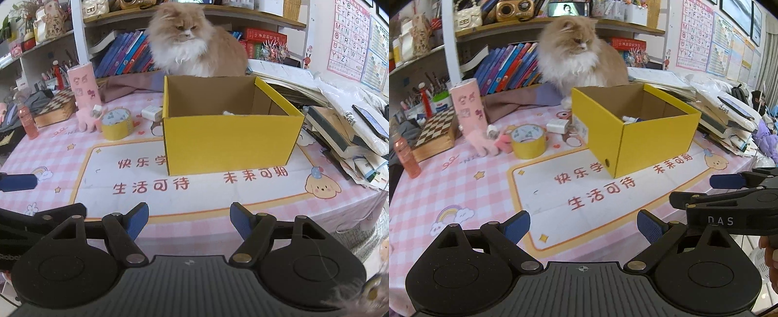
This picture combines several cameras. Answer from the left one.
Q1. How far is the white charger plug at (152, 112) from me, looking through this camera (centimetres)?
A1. 44.9 cm

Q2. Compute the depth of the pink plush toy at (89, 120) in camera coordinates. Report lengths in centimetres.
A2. 46.5 cm

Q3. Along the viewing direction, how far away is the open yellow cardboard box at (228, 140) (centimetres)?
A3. 28.2 cm

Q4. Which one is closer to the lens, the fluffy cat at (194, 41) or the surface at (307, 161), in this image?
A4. the surface at (307, 161)

